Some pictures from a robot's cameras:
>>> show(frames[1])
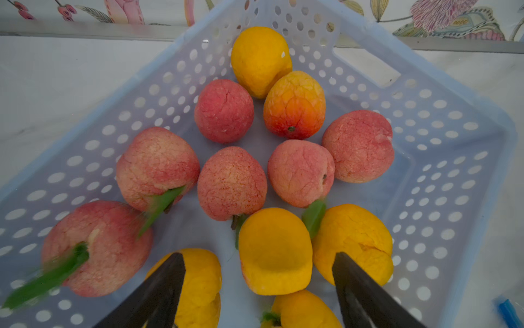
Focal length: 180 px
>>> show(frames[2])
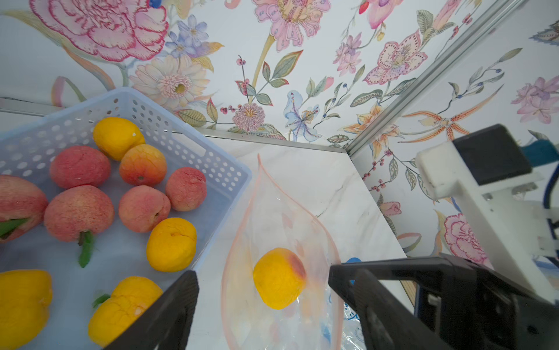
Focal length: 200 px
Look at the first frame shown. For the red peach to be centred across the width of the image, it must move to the left.
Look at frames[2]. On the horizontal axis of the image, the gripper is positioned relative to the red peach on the right.
